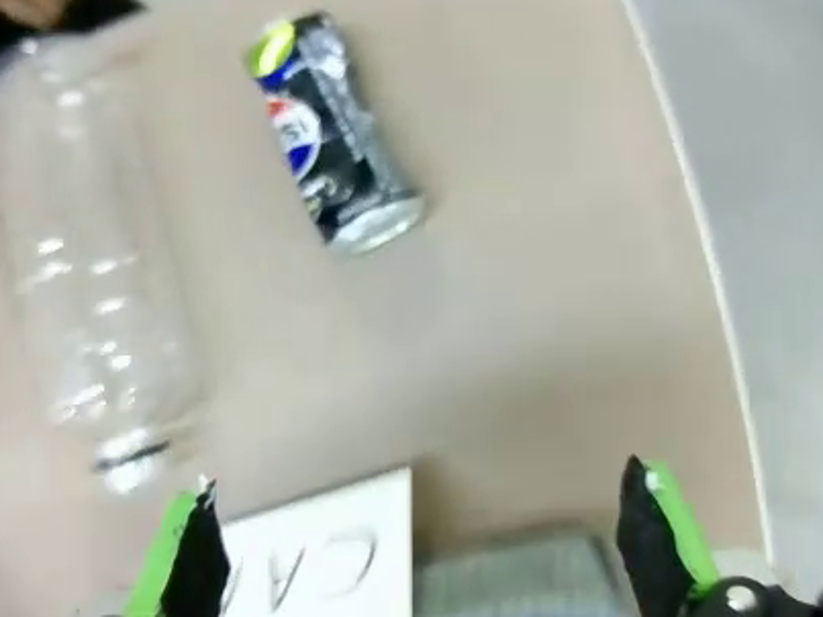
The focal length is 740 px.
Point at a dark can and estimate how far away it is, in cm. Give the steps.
Pixel: (331, 131)
Opposite edges: (275, 20), (385, 244)
Span in the image = √((385 - 275)² + (244 - 20)²) = 250 px
Actual span ≈ 12.2 cm
Depth = focal length × actual span / span in the image = 740 × 12.2 / 250 = 36.1 cm
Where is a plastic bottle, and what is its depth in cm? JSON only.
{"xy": [86, 268], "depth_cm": 39.6}
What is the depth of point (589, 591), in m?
0.274
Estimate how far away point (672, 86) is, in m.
1.140
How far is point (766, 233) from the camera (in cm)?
112.3
